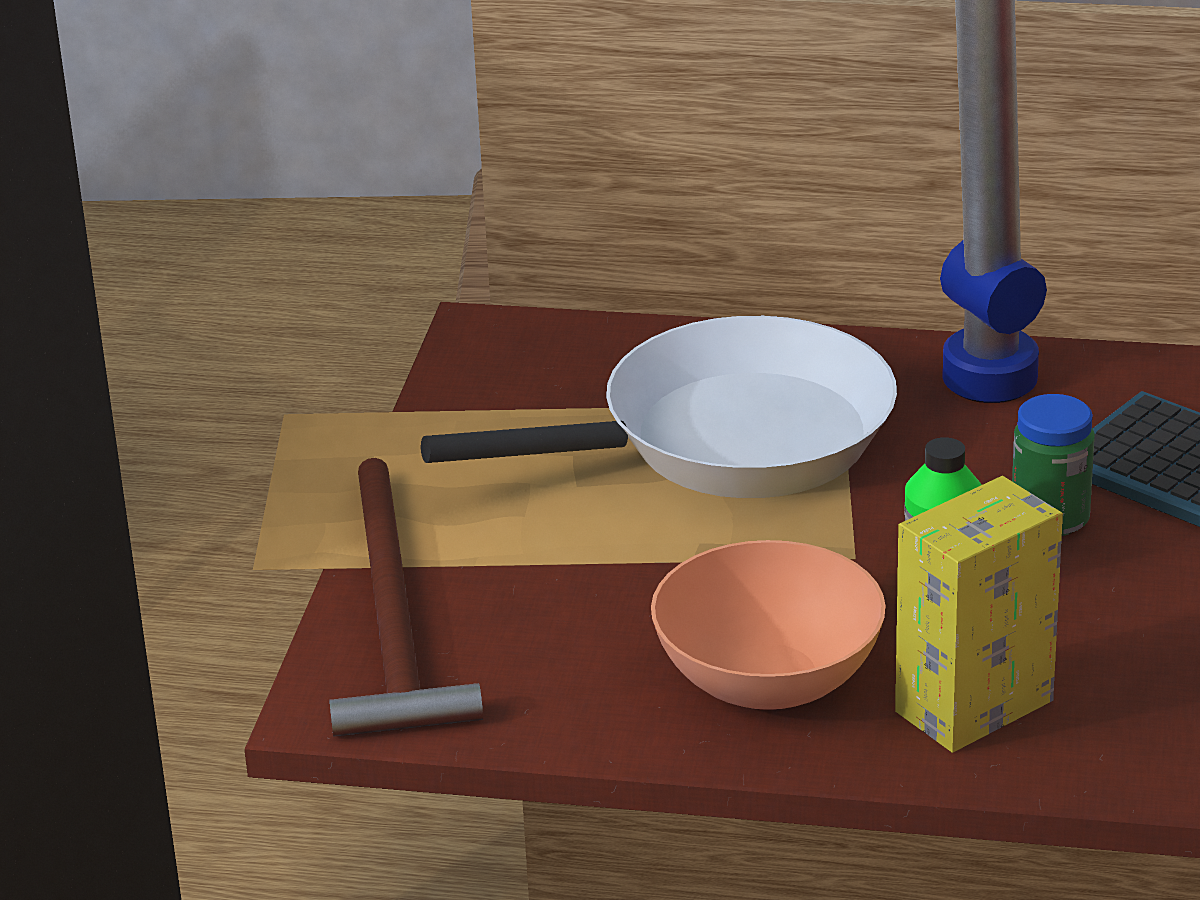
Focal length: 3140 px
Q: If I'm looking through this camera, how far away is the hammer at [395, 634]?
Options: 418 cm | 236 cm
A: 236 cm
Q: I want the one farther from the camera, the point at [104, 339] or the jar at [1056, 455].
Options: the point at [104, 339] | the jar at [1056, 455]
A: the point at [104, 339]
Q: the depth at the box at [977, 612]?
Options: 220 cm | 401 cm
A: 220 cm
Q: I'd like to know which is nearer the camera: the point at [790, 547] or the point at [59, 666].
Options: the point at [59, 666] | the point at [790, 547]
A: the point at [790, 547]
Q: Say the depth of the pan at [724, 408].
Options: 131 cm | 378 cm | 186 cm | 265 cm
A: 265 cm
